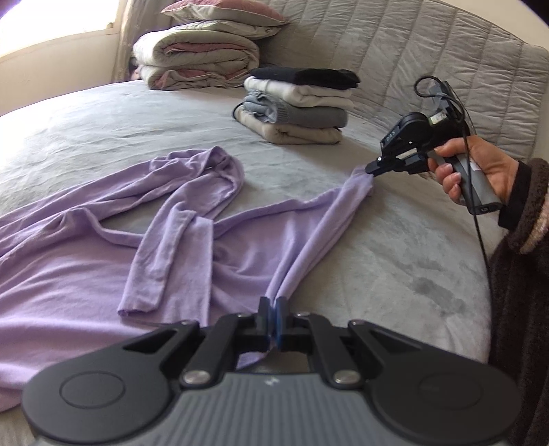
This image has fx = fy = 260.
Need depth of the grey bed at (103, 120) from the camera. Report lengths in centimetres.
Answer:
46.7
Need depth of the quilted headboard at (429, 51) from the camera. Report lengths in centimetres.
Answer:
57.0
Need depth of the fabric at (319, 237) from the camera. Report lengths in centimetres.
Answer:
22.8
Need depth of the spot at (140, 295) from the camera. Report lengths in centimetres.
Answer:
15.3
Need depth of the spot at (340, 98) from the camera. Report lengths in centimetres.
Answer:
46.6
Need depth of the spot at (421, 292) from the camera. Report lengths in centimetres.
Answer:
21.4
